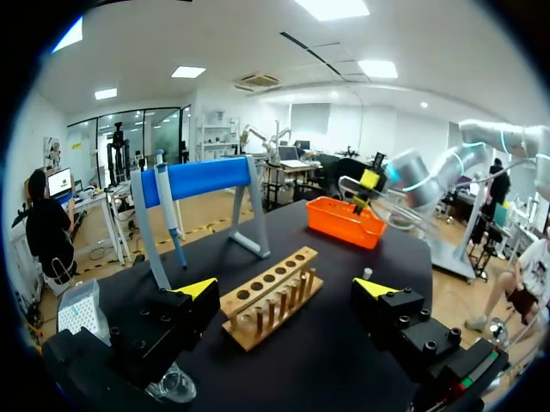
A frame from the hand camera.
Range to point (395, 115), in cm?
368.2 cm
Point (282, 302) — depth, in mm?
301 mm
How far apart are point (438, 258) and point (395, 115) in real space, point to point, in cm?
402.5 cm
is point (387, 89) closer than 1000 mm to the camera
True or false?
False
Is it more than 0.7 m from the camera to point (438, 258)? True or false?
True
